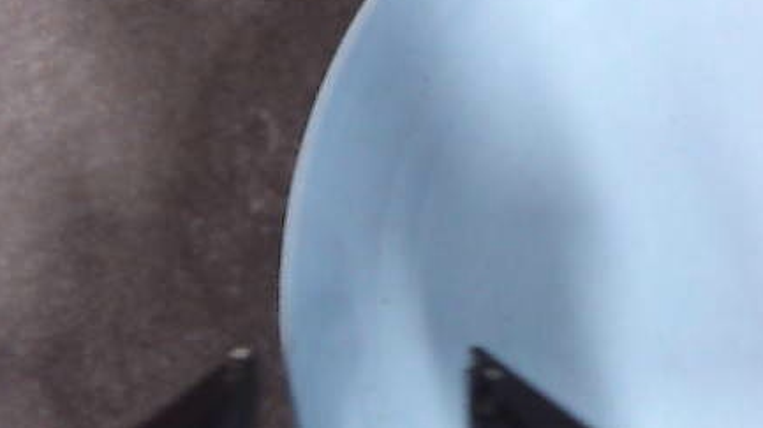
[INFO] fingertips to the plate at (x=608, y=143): 7 cm
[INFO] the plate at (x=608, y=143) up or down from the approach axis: up
